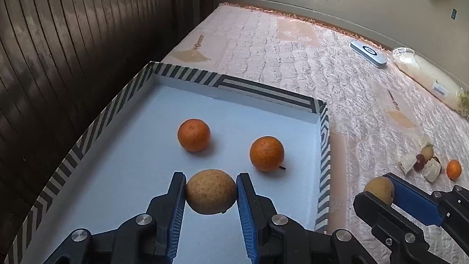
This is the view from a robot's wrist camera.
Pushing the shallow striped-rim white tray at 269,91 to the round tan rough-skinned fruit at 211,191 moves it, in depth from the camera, closer
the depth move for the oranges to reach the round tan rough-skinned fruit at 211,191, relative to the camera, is closer
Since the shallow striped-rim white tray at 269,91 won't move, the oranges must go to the right in the image to meet it.
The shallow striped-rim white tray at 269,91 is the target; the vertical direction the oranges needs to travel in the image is up.
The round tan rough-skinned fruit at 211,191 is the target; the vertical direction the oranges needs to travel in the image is down.
